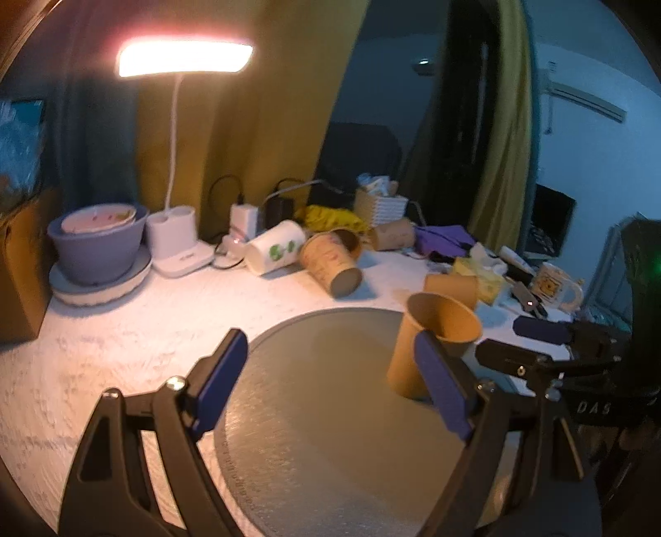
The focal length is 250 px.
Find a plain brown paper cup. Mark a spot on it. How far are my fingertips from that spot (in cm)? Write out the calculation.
Where the fingertips would meet: at (326, 334), depth ≈ 13.1 cm
Plain brown paper cup: at (326, 260), depth ≈ 36.2 cm
Forward = object depth − fingertip depth = 36.2 − 13.1 = 23.1 cm
Right of the fingertips ≈ 0.1 cm
Down from the fingertips ≈ -4.6 cm
Distance = √(forward² + right² + down²) = √(23.1² + 0.1² + (-4.6)²) = 23.6 cm
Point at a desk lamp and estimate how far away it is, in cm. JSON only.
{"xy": [177, 252], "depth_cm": 36.7}
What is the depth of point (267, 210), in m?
0.48
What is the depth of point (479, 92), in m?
0.89
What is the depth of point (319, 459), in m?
0.15
